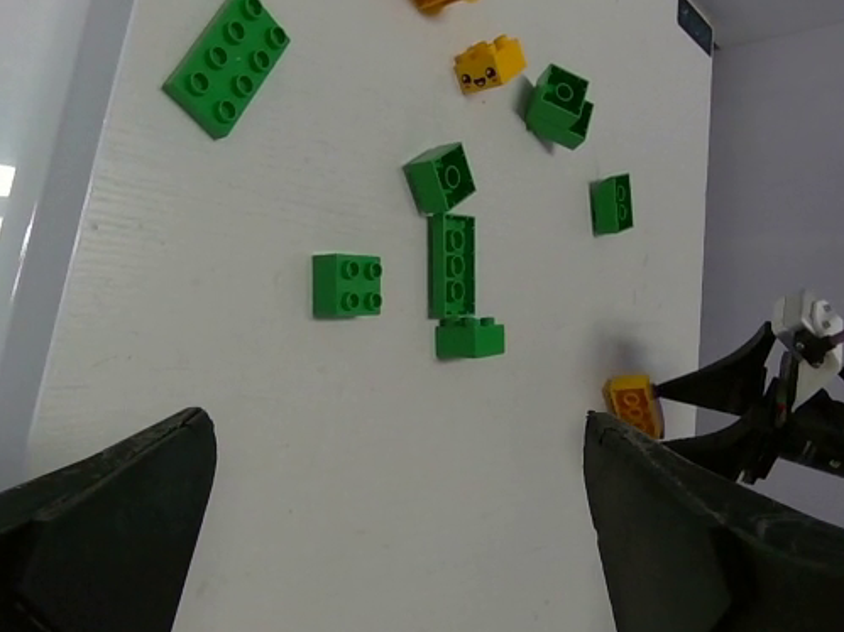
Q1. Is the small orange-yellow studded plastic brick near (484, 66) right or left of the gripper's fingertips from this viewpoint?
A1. Right

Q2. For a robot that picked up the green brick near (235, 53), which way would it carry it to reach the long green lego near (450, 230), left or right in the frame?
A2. Right

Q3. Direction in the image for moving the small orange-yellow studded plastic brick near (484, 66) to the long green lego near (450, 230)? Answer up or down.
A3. Down

